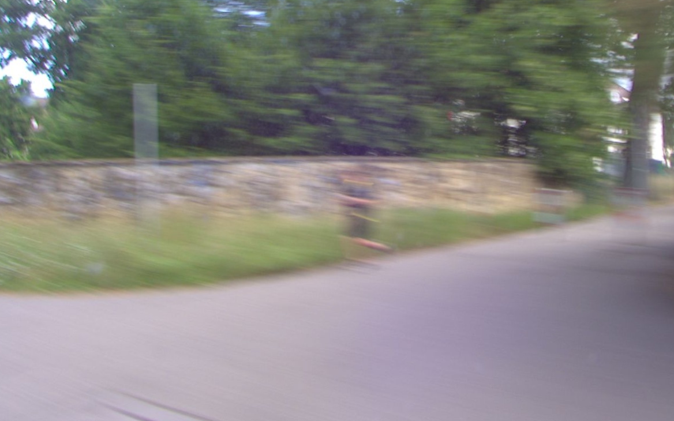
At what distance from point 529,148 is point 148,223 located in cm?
1352

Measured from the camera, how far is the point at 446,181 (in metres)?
15.1

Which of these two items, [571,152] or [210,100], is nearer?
[210,100]

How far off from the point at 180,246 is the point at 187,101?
603 centimetres

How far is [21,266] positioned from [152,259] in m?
2.00

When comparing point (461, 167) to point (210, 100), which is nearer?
point (210, 100)

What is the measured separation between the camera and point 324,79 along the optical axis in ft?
46.4

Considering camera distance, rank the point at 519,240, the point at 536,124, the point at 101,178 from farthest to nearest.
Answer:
the point at 536,124 > the point at 101,178 > the point at 519,240

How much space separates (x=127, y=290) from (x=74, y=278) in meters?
1.07

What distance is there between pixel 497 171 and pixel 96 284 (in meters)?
11.2

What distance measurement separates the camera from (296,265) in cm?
887

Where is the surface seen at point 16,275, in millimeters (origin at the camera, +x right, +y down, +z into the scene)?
(-4550, 874, 8523)

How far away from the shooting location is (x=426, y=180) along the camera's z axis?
1479cm

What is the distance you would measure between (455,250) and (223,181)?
604cm

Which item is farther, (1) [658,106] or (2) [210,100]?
(2) [210,100]

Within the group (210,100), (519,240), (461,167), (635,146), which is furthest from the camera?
(635,146)

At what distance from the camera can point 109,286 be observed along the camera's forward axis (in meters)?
8.00

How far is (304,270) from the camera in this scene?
8732 mm

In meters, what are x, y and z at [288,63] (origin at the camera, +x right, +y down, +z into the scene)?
(-1.16, -3.46, 13.80)

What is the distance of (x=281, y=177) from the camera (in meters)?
13.7

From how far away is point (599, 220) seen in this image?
15698mm

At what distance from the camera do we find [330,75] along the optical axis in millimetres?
13962

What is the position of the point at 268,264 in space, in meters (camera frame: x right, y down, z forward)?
(-1.00, 0.76, 8.55)
